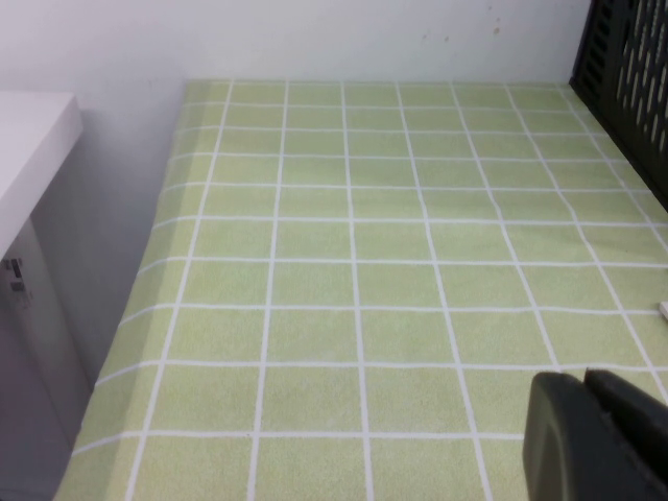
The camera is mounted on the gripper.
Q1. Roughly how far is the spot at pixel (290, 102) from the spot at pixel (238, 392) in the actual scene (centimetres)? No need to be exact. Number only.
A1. 30

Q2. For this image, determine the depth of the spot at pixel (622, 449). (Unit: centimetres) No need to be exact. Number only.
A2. 9

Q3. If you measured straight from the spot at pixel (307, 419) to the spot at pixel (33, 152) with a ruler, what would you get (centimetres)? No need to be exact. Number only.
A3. 32

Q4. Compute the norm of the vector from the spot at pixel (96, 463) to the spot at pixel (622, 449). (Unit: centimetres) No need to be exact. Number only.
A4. 24

